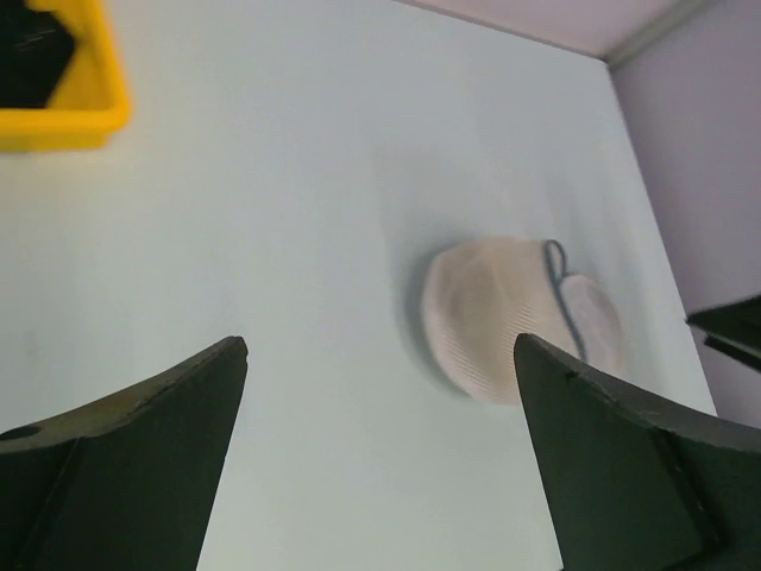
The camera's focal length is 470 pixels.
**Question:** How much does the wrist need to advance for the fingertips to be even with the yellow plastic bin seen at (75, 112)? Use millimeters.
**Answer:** 208 mm forward.

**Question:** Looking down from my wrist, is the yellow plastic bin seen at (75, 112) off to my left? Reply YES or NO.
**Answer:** YES

